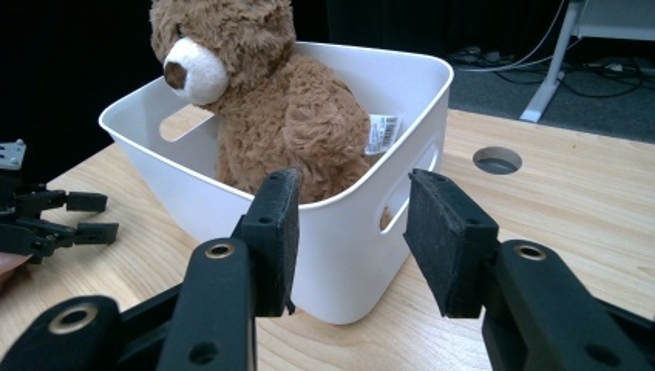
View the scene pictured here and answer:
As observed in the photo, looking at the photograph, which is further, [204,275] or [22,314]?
[22,314]

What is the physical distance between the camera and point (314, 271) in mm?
203

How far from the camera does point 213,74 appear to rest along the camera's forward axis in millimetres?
260

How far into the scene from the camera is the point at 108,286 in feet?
1.100

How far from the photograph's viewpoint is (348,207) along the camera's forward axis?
0.169m

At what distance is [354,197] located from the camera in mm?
167

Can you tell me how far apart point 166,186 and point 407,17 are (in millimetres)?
1669

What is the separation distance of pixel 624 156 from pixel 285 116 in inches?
14.01

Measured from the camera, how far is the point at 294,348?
26.0 cm

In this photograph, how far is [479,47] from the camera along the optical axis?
6.470 ft

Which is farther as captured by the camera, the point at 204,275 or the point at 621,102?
the point at 621,102

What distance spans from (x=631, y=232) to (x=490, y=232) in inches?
12.22

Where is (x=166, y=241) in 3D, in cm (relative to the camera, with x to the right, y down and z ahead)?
(-17.7, 6.3, 36.9)

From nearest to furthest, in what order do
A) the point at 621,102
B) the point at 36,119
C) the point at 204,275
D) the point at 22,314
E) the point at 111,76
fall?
the point at 204,275, the point at 22,314, the point at 36,119, the point at 111,76, the point at 621,102

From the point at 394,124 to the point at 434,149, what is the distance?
65 mm

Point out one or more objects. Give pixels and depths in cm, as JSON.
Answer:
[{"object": "white plastic bin", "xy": [340, 255], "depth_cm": 19.1}, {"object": "brown plush bear", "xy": [271, 101], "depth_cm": 27.8}]

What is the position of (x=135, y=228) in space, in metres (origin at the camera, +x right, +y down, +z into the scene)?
(-0.227, 0.051, 0.395)

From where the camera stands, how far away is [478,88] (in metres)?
1.716
